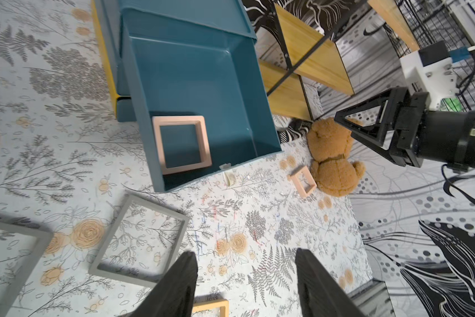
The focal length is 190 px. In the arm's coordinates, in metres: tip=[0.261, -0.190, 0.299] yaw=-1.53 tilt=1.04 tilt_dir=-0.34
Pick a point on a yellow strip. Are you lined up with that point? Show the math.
Yellow strip: pixel (113, 94)
Spot straight below the gripper: (148, 252)
Offset right in the picture: about -0.107 m
Offset up in the picture: about 0.221 m
Picture right, in the arm's axes = (cos(yaw), sin(yaw)) = (cos(-1.53), sin(-1.53)) = (0.041, -0.999)
Picture up, in the arm's axes = (-sin(yaw), cos(yaw)) = (0.999, 0.041)
Move = offset right * picture right + offset up * picture up = -0.107 * (0.041, -0.999) + 0.221 * (0.999, 0.041) = (0.216, 0.116) m
Target = tip + move = (0.261, -0.190) + (0.216, 0.116) = (0.477, -0.074) m
Distance to move = sqrt(0.216^2 + 0.116^2) = 0.245 m
Lined up (within 0.02 m)? 0.245 >= 0.02, so no
